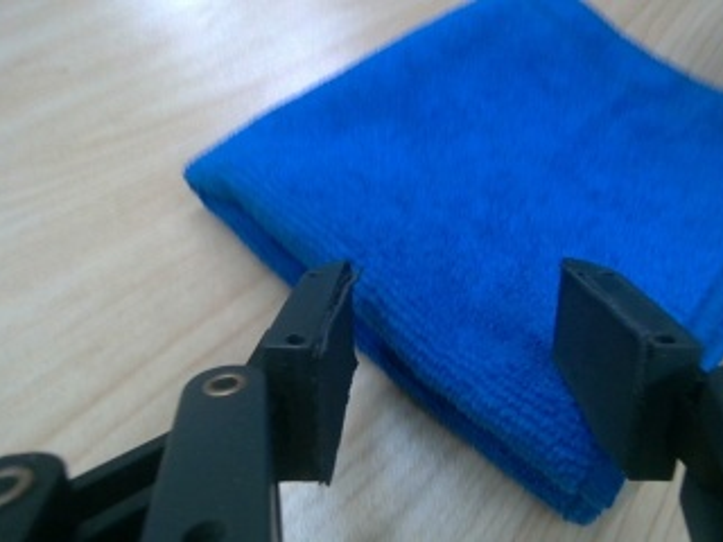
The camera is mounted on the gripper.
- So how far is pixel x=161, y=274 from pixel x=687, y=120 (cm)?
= 18.2
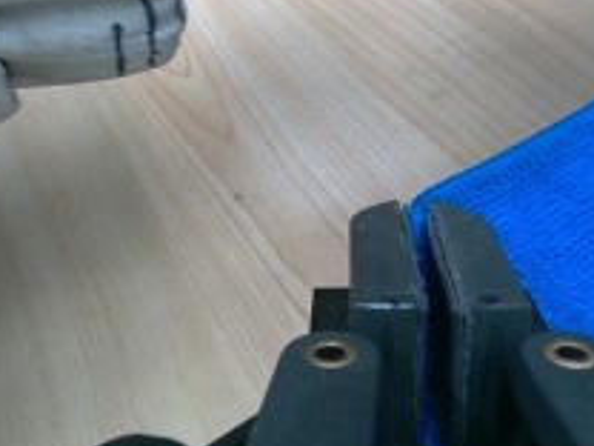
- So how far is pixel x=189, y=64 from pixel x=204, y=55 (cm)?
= 0.7
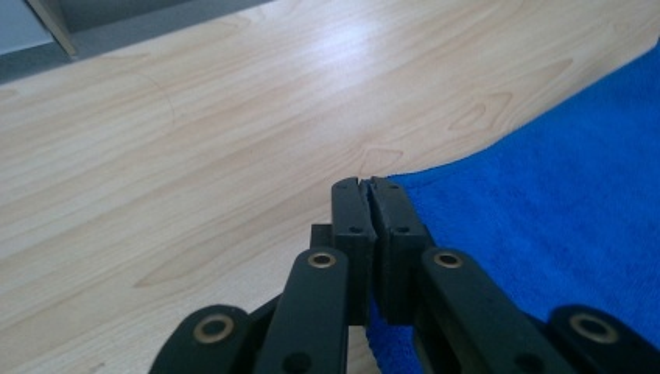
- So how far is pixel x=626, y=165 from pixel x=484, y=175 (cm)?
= 9.0
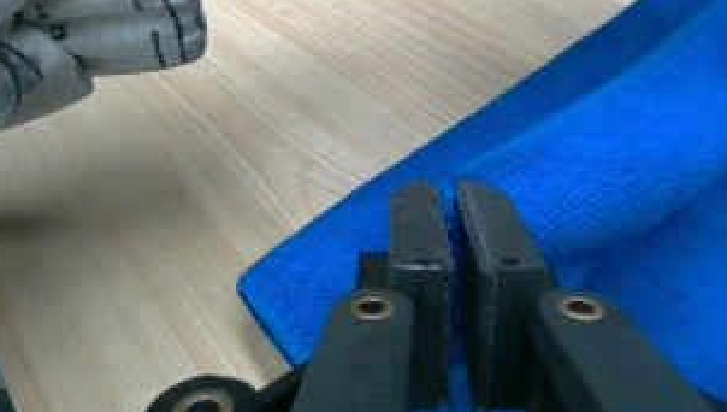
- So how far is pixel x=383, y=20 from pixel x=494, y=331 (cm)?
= 25.2
